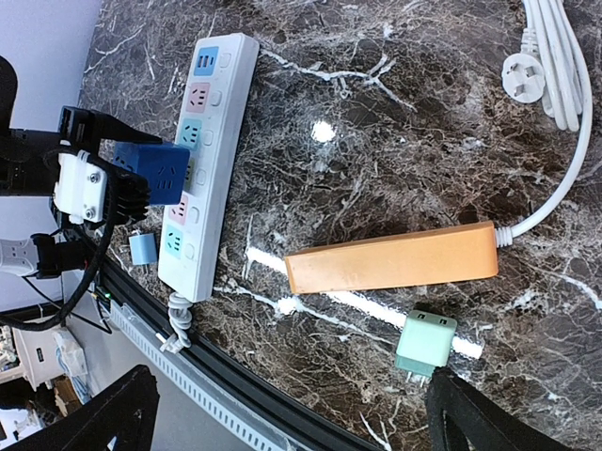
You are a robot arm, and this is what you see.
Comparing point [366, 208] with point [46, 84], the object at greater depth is point [46, 84].
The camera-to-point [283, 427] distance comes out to 0.334 metres.
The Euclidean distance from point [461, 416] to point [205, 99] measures 0.335 metres.
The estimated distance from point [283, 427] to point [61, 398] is 2.860 metres.
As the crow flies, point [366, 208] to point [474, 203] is 0.089 metres.
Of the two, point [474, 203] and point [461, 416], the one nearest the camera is point [461, 416].
